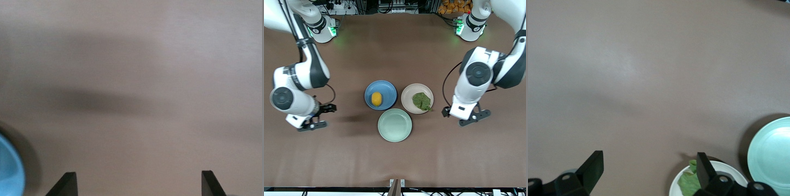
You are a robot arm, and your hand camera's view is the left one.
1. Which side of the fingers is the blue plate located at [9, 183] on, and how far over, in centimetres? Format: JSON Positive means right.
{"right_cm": -23.9}
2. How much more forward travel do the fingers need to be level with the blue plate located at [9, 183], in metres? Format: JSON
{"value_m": 0.191}
